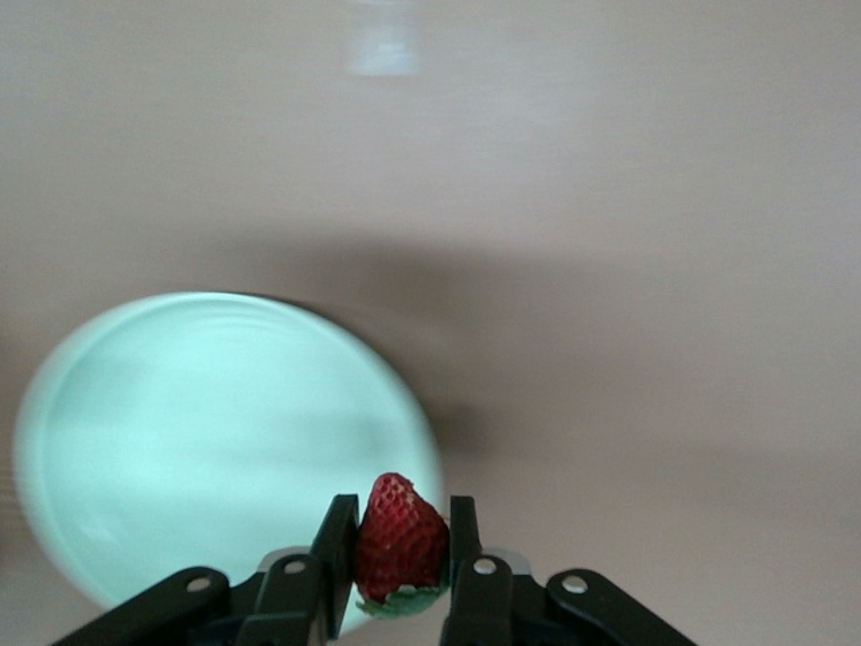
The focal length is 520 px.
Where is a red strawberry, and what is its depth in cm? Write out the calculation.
Pixel: (400, 544)
Edge pixels: (397, 614), (407, 479)
Apparent size = sqrt((407 - 397)^2 + (614 - 479)^2) = 135 px
Physical size ≈ 3.6 cm
Depth = focal length * physical size / apparent size = 520 * 3.6 / 135 = 13.9 cm
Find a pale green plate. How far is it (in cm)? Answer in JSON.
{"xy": [201, 436], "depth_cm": 27.1}
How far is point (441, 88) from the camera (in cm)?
23.0
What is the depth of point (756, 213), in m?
0.243
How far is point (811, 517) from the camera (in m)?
0.286
